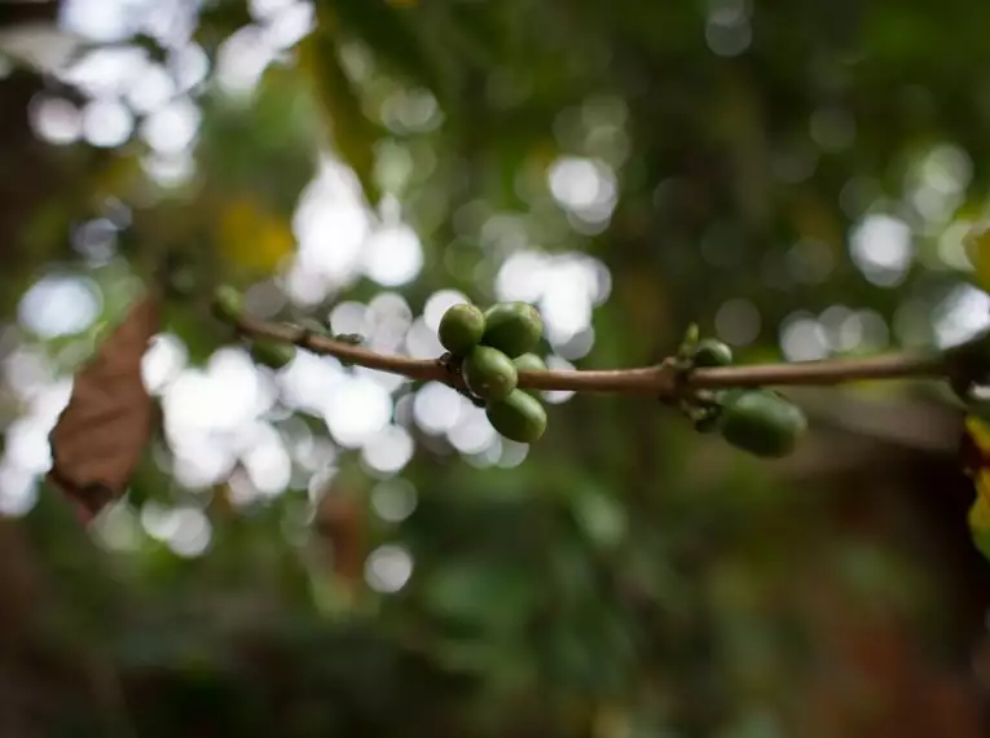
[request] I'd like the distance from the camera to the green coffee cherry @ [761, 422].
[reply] 11.7 inches
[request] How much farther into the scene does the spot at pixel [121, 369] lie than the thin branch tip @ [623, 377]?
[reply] 2.9 inches
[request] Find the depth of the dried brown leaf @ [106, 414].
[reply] 13.5 inches
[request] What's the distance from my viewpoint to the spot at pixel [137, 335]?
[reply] 14.4 inches
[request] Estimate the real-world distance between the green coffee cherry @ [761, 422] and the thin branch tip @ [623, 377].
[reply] 1.3 inches
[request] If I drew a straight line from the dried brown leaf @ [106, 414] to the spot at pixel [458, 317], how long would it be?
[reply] 4.1 inches
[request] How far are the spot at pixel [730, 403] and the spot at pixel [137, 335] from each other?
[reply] 5.8 inches
